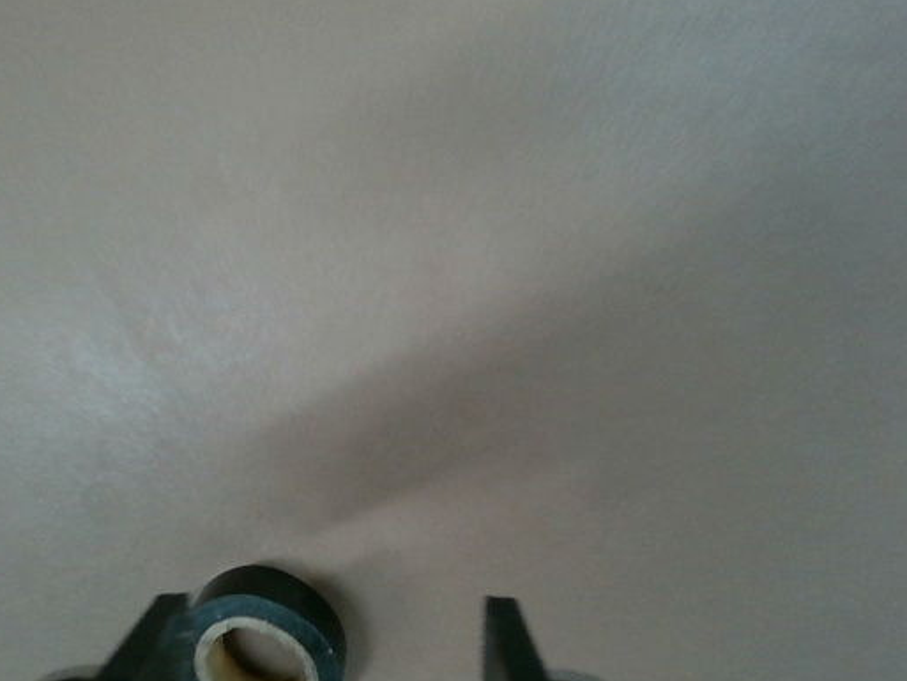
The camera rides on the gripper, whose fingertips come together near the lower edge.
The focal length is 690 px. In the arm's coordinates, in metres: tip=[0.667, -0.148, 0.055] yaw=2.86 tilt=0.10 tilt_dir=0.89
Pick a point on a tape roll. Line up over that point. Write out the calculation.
Tape roll: at (264, 655)
Spot straight below the gripper: (352, 561)
Gap right in the image ≈ -0.031 m
Gap up in the image ≈ -0.034 m
Image right, in the arm's axes = (cos(yaw), sin(yaw)) = (cos(2.86), sin(2.86)) = (-0.961, 0.278)
Image up, in the arm's axes = (-sin(yaw), cos(yaw)) = (-0.278, -0.961)
Move = gap right × image right + gap up × image up = -0.031 × (-0.961, 0.278) + (-0.034) × (-0.278, -0.961) = (0.039, 0.024) m
Target = tip + move = (0.667, -0.148) + (0.039, 0.024) = (0.706, -0.124) m
Length of the move = √(0.039² + 0.024²) = 0.046 m
Lined up already (within 0.02 m)? 0.046 ≥ 0.02, so no
